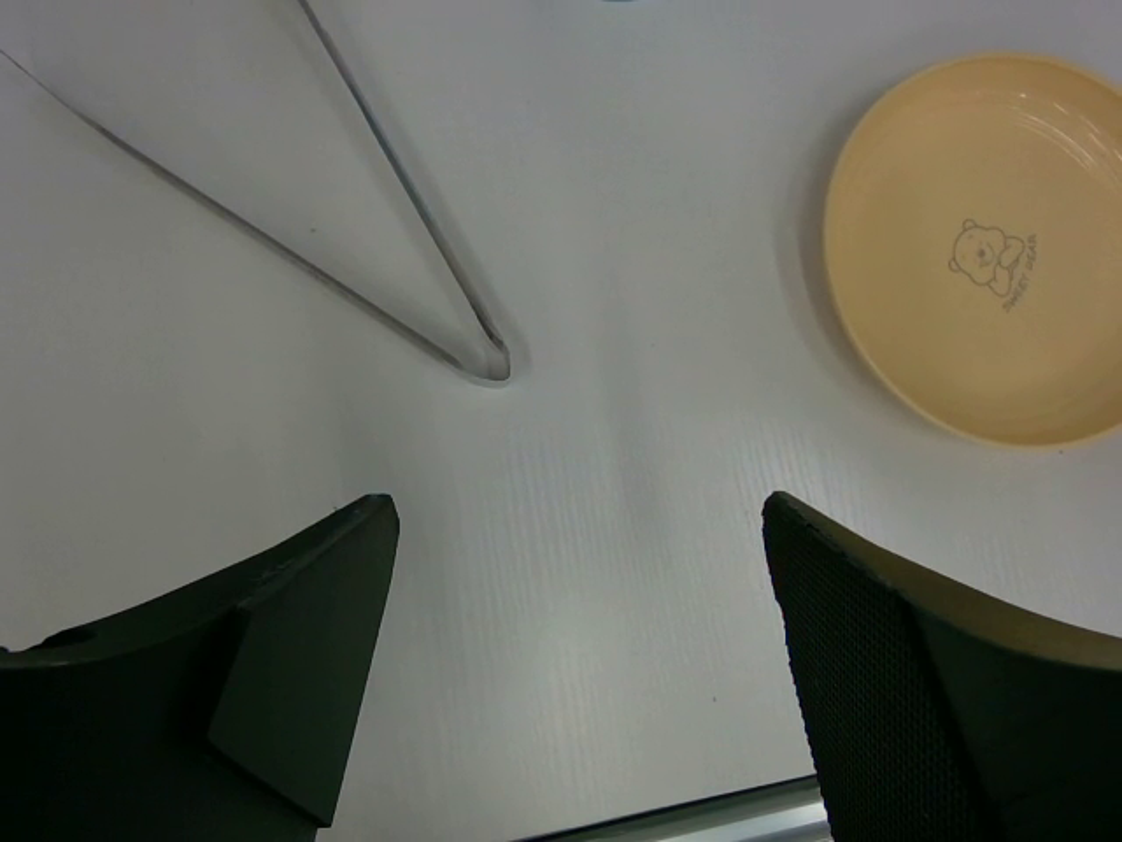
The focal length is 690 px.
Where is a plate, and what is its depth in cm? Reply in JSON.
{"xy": [975, 193], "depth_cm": 35.4}
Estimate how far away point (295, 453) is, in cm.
32.3
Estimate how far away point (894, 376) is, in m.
0.335
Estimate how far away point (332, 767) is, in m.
0.115
